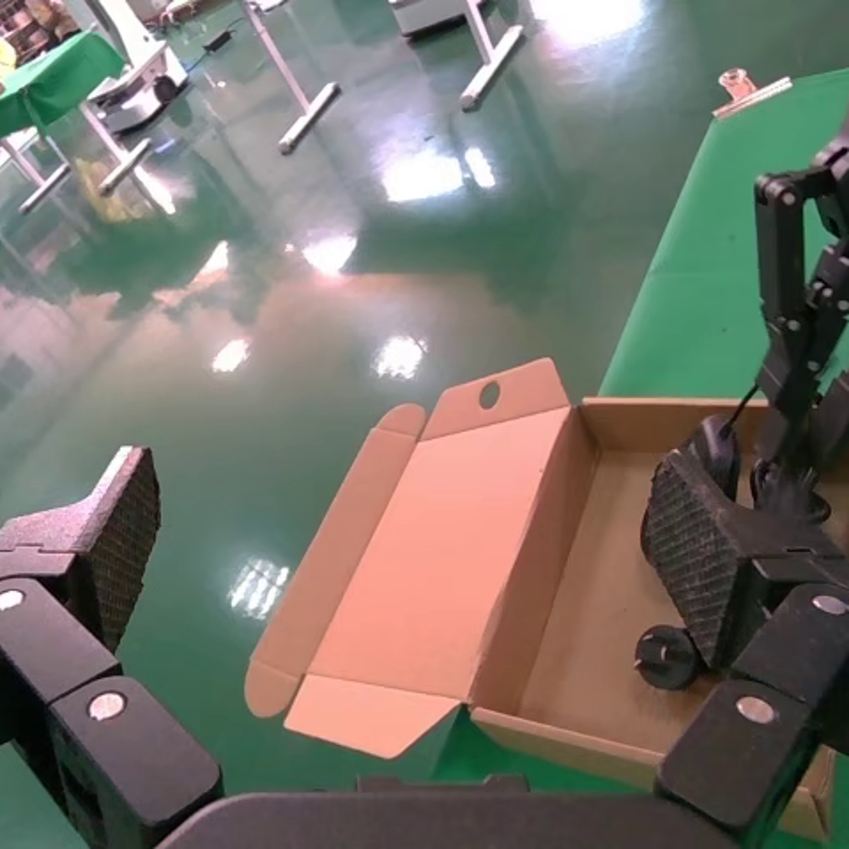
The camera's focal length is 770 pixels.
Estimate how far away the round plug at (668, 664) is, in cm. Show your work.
Real size ≈ 3.7 cm
Opposite edges: (651, 628), (682, 691)
Apparent size = √((682 - 651)² + (691 - 628)²) = 70 px
Depth = focal length · real size / apparent size = 770 · 3.7 / 70 = 40.7 cm
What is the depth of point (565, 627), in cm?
49.5
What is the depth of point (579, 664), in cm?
47.3
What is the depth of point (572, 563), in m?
0.52
